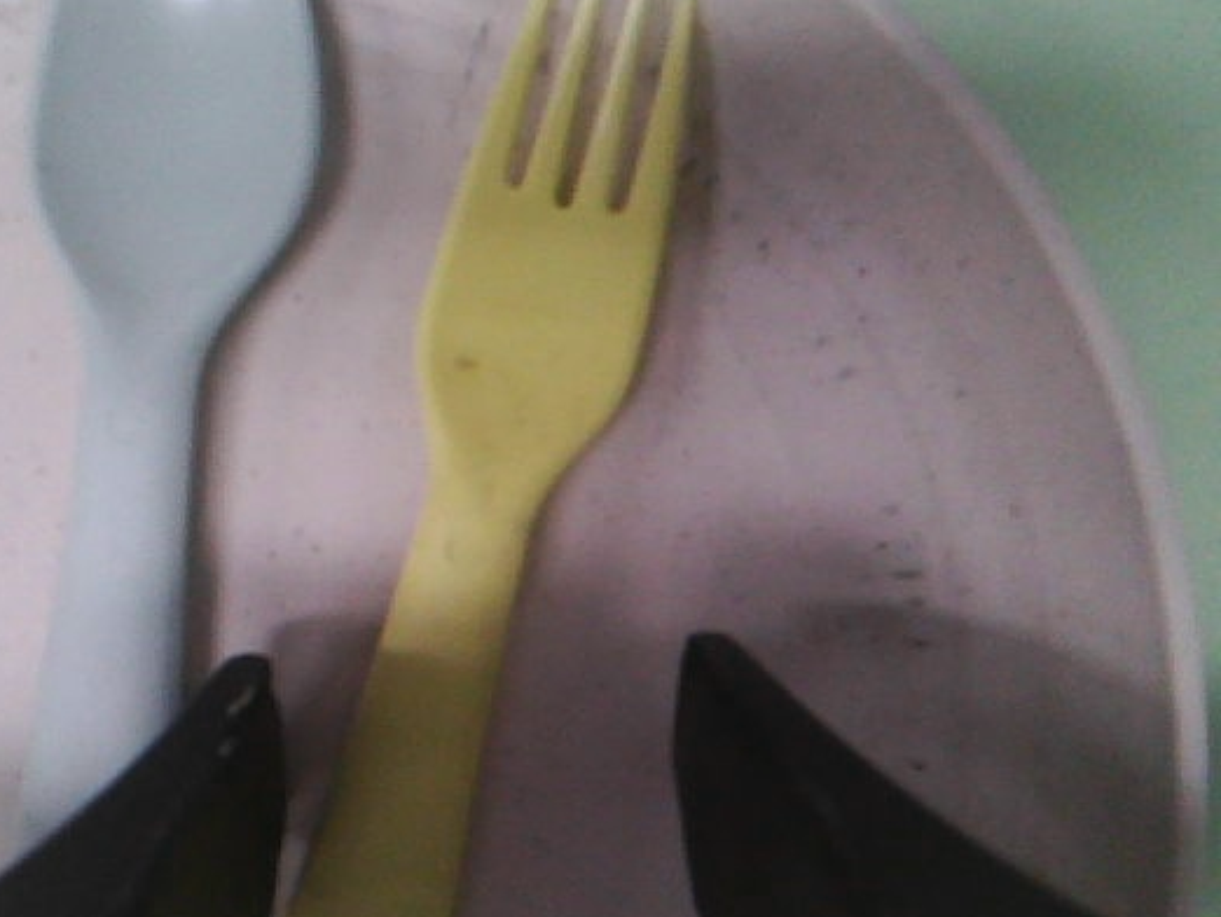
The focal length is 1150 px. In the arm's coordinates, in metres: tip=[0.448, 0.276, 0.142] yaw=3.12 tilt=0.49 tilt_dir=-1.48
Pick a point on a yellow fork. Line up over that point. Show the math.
Yellow fork: at (543, 281)
Spot straight below the gripper: (499, 725)
Offset right in the picture ~ 0.006 m
Offset up in the picture ~ 0.049 m
Picture right, in the arm's axes = (cos(yaw), sin(yaw)) = (cos(3.12), sin(3.12)) = (-1.000, 0.022)
Picture up, in the arm's axes = (-sin(yaw), cos(yaw)) = (-0.022, -1.000)
Move = offset right * picture right + offset up * picture up = 0.006 * (-1.000, 0.022) + 0.049 * (-0.022, -1.000) = (-0.007, -0.049) m
New position = tip + move = (0.448, 0.276) + (-0.007, -0.049) = (0.441, 0.227) m
Length of the move = sqrt((-0.007)**2 + (-0.049)**2) = 0.049 m
Already lined up (within 0.02 m)? 0.049 >= 0.02, so no
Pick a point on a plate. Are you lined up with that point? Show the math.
Plate: at (875, 464)
Spot straight below the gripper: (499, 725)
Offset right in the picture ~ 0.043 m
Offset up in the picture ~ 0.028 m
Picture right, in the arm's axes = (cos(yaw), sin(yaw)) = (cos(3.12), sin(3.12)) = (-1.000, 0.022)
Picture up, in the arm's axes = (-sin(yaw), cos(yaw)) = (-0.022, -1.000)
Move = offset right * picture right + offset up * picture up = 0.043 * (-1.000, 0.022) + 0.028 * (-0.022, -1.000) = (-0.044, -0.027) m
New position = tip + move = (0.448, 0.276) + (-0.044, -0.027) = (0.404, 0.249) m
Length of the move = sqrt((-0.044)**2 + (-0.027)**2) = 0.052 m
Lined up (within 0.02 m)? 0.052 >= 0.02, so no
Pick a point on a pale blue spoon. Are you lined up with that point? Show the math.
Pale blue spoon: at (178, 108)
Spot straight below the gripper: (499, 725)
Offset right in the picture ~ -0.035 m
Offset up in the picture ~ 0.069 m
Picture right, in the arm's axes = (cos(yaw), sin(yaw)) = (cos(3.12), sin(3.12)) = (-1.000, 0.022)
Picture up, in the arm's axes = (-sin(yaw), cos(yaw)) = (-0.022, -1.000)
Move = offset right * picture right + offset up * picture up = -0.035 * (-1.000, 0.022) + 0.069 * (-0.022, -1.000) = (0.033, -0.070) m
New position = tip + move = (0.448, 0.276) + (0.033, -0.070) = (0.481, 0.206) m
Length of the move = sqrt(0.033**2 + (-0.070)**2) = 0.077 m
Lined up (within 0.02 m)? 0.077 >= 0.02, so no
